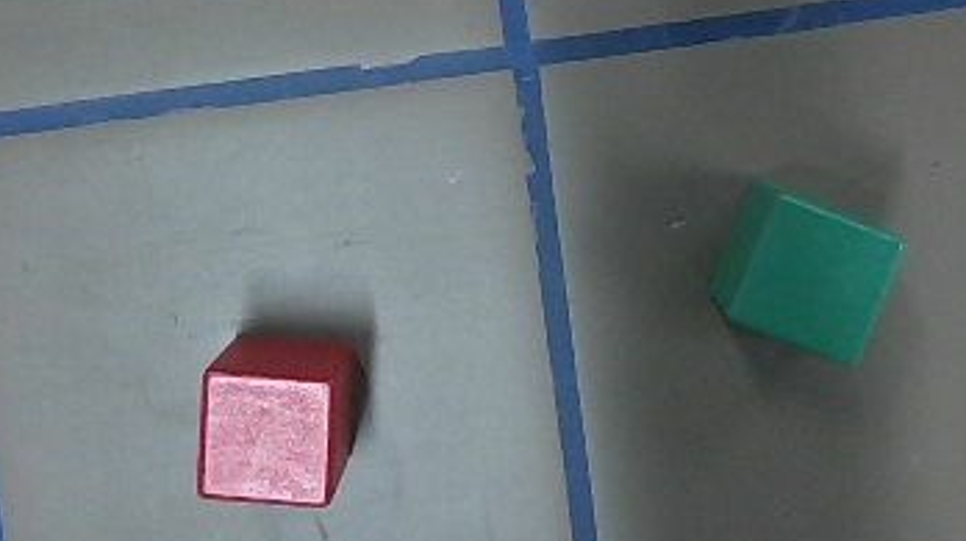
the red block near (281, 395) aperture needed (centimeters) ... 5.6
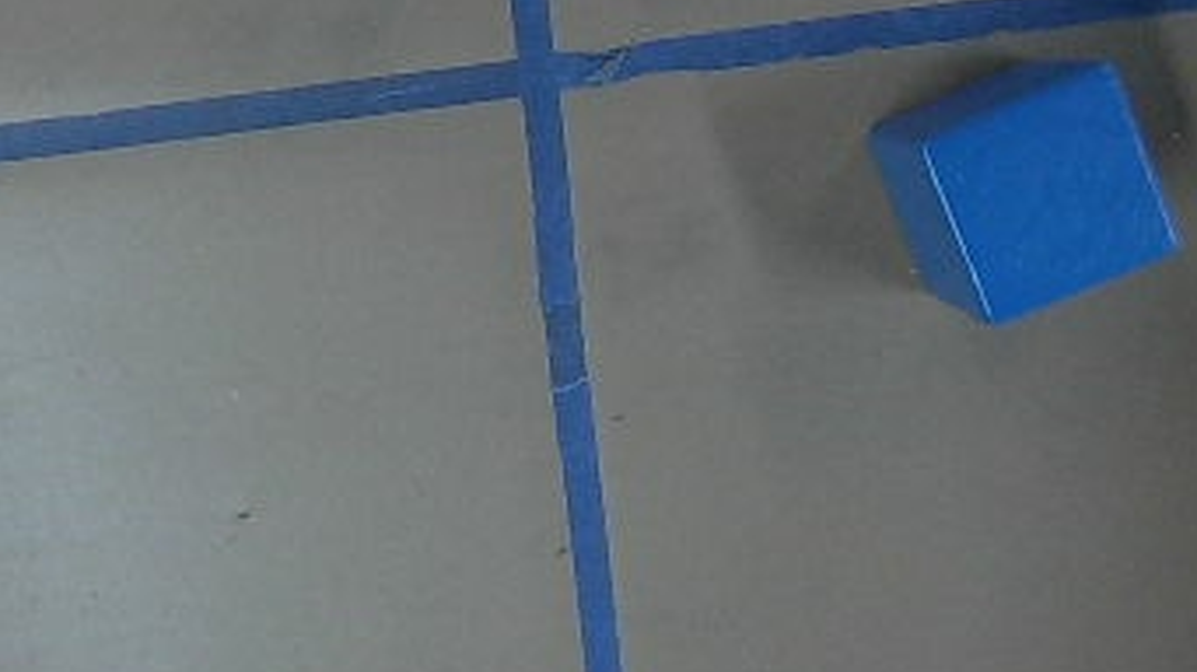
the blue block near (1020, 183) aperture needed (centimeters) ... 5.9
